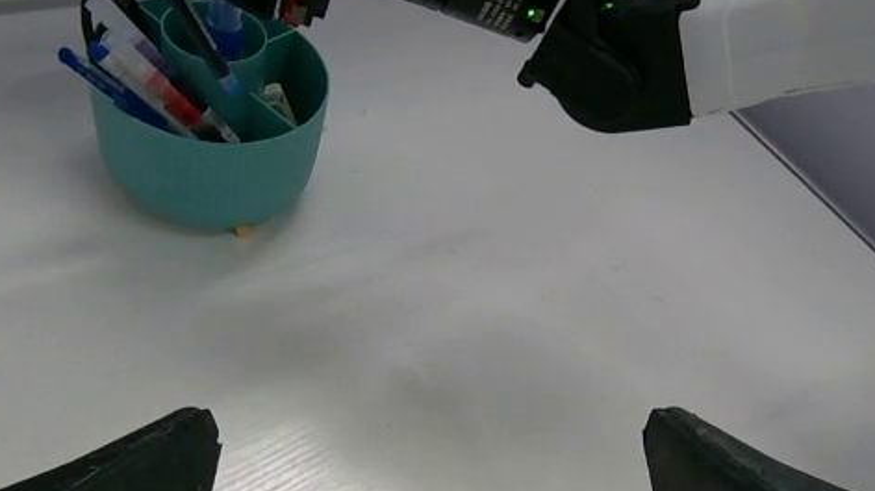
**Is the round teal plastic cup less than 15cm from the gripper's fingertips?**
No

**How far do the fingertips need to slide left or right to match up with the blue pen @ (91, 73)? [centimetres] A rough figure will do. Reply in plain English.**
To be in line with the blue pen @ (91, 73), the fingertips should slide 19cm left.

**Depth to the blue pen @ (91, 73), please. [centimetres] A rough figure will do. Reply in plain English.**
The scene depth at the blue pen @ (91, 73) is 39cm.

